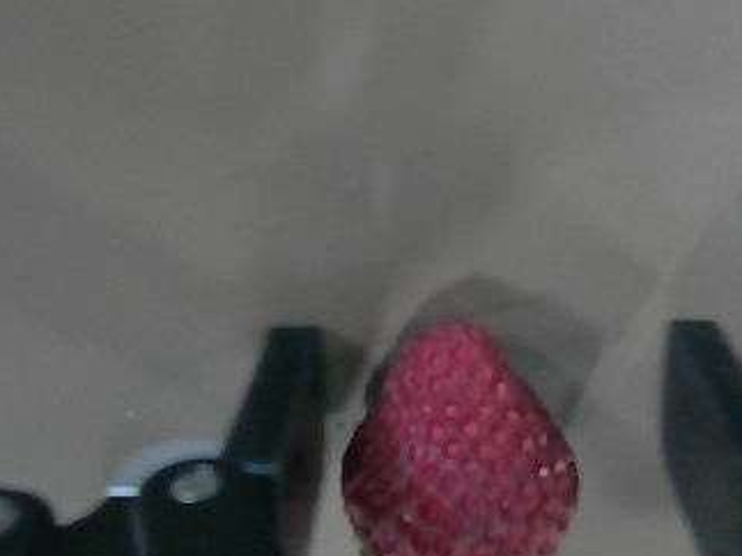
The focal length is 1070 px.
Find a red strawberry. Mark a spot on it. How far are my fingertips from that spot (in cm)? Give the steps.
Where the fingertips would meet: pixel (494, 386), depth ≈ 15.9 cm
Red strawberry: pixel (458, 467), depth ≈ 13.5 cm
Forward = object depth − fingertip depth = 13.5 − 15.9 = -2.4 cm
Right of the fingertips ≈ -0.6 cm
Down from the fingertips ≈ 0.4 cm
Straight-line distance = √(forward² + right² + down²) = √((-2.4)² + (-0.6)² + 0.4²) = 2.5 cm
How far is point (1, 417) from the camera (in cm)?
14.8
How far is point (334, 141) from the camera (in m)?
0.130
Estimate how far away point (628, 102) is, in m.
0.132
